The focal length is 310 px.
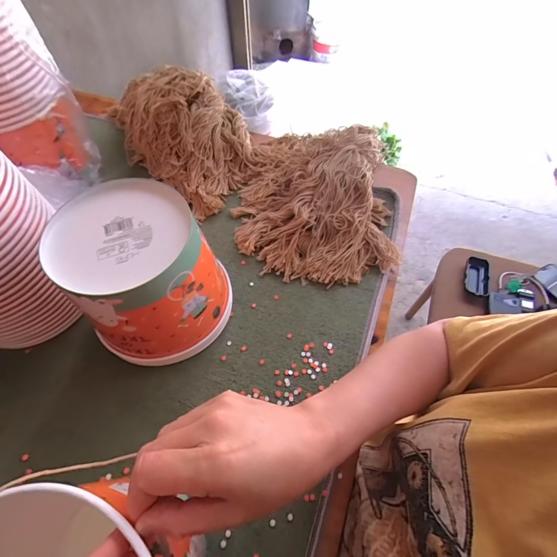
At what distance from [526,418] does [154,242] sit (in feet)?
1.007

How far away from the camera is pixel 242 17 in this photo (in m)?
1.375

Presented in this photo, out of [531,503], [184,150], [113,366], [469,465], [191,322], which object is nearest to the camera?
[531,503]

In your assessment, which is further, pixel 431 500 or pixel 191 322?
pixel 191 322

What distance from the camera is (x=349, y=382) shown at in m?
0.272

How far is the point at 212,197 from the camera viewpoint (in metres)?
0.485

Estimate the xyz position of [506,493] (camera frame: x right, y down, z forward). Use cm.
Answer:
(13.2, 12.4, 18.0)

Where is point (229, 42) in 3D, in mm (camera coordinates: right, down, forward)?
(-228, -1088, 1440)

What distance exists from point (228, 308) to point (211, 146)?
0.270 m

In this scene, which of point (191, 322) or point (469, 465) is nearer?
point (469, 465)

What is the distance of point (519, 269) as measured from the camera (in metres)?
0.791

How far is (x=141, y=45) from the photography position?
101.5 centimetres

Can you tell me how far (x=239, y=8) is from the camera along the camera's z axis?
1.336m

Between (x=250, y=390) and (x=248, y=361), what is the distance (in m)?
0.033

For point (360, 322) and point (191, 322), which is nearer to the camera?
point (191, 322)

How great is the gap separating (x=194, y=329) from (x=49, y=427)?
19.2 centimetres

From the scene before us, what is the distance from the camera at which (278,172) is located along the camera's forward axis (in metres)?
0.508

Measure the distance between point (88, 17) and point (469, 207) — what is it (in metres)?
1.554

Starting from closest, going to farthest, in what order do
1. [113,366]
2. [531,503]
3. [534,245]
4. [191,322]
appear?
[531,503] → [191,322] → [113,366] → [534,245]

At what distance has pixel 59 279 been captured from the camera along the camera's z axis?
0.834 ft

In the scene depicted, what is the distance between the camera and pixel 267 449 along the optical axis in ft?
0.630

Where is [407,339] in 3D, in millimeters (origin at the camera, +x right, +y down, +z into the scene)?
(133, 63, 323)

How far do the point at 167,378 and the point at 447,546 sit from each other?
30.0 centimetres
